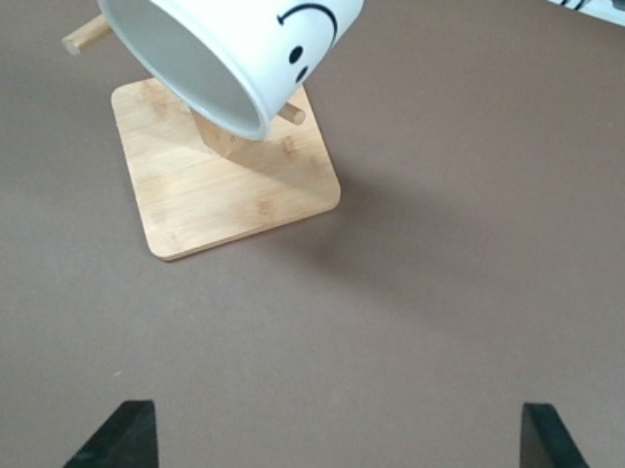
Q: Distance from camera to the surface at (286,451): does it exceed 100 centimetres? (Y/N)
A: N.
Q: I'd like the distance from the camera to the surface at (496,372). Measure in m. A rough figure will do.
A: Somewhere near 0.48 metres.
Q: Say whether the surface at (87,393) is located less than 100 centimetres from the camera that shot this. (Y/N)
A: Y.
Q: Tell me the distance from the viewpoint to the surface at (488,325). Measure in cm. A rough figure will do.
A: About 49 centimetres.
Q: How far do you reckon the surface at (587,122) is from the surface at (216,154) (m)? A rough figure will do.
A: It comes to 0.33 metres.
